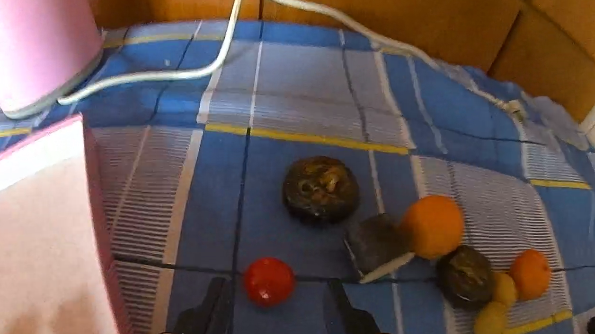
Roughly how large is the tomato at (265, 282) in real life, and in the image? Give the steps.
Physical size ≈ 2.5 cm
Endpoints: (246, 292), (291, 270)
Size in the image = √((291 - 246)² + (292 - 270)²) = 50 px
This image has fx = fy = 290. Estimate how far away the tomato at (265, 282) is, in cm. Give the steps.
Distance from the camera = focal length × physical size / size in the image = 290 × 2.5 / 50 = 14.5 cm
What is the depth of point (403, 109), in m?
0.254
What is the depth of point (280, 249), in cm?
16.7
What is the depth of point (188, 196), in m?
0.177
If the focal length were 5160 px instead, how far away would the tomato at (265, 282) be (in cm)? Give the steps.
Distance from the camera = focal length × physical size / size in the image = 5160 × 2.5 / 50 = 258.0 cm
